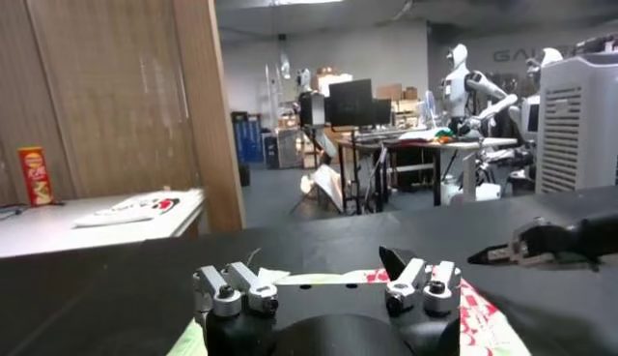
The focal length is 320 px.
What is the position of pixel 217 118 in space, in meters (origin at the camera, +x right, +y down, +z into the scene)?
(-0.312, -0.206, 1.083)

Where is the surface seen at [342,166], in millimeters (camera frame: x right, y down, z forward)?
(352, -128, 3390)

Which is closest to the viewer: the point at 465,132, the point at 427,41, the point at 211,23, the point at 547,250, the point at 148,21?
the point at 547,250

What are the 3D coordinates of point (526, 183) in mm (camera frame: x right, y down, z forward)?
(2031, 41, 2938)

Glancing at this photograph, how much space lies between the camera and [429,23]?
699.2cm

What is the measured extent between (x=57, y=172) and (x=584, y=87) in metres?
2.054

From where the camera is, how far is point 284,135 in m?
6.469

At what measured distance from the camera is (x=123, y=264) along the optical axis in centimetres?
53.5

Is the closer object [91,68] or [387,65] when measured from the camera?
[91,68]

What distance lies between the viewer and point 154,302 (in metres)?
0.412

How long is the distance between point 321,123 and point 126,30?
2.041 m

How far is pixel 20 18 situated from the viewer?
115.8 cm

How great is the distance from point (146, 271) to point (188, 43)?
0.974 metres

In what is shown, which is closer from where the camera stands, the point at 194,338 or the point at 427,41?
the point at 194,338

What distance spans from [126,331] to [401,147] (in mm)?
2033

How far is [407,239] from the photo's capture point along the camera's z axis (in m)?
0.536

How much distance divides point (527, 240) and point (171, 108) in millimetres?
1376

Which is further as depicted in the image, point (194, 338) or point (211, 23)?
point (211, 23)

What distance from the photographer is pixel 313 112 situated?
3.076m

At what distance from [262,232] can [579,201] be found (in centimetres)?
64.8

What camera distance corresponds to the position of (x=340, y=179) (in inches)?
138.86

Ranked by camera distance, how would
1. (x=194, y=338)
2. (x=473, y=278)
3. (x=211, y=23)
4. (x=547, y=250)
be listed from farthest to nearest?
(x=211, y=23) → (x=473, y=278) → (x=194, y=338) → (x=547, y=250)

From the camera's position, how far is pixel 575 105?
1.221m
